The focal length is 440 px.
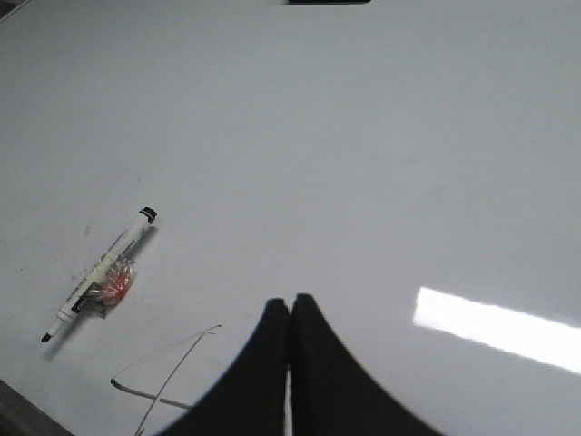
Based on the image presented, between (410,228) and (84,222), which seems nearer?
(410,228)

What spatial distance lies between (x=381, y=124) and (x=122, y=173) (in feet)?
0.94

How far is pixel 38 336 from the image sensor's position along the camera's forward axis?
0.39 metres

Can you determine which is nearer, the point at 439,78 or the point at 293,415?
the point at 293,415

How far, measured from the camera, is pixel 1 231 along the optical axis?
0.49 metres

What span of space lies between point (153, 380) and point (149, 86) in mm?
385

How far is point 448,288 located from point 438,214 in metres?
0.06

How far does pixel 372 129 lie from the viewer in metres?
0.43

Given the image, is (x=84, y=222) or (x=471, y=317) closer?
(x=471, y=317)

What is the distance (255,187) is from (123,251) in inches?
5.26

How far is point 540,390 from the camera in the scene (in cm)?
26.8

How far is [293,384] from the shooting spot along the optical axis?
97 mm

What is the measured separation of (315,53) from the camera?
20.63 inches

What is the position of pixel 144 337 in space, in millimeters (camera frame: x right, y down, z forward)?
(-123, 106, 367)

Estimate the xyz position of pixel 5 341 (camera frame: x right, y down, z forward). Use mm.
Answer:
(-257, 119, 399)

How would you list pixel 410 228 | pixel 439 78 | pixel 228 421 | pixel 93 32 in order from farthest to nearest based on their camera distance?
pixel 93 32 > pixel 439 78 > pixel 410 228 > pixel 228 421

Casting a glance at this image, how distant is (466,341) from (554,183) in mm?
144

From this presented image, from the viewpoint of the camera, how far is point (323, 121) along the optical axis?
1.490 feet

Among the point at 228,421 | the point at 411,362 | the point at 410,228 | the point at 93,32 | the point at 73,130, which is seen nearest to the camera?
the point at 228,421

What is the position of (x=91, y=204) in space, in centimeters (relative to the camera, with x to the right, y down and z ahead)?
(-21.7, -0.4, 48.0)

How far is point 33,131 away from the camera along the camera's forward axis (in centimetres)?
59.7

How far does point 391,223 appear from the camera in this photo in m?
0.36

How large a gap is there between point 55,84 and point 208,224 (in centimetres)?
40.9
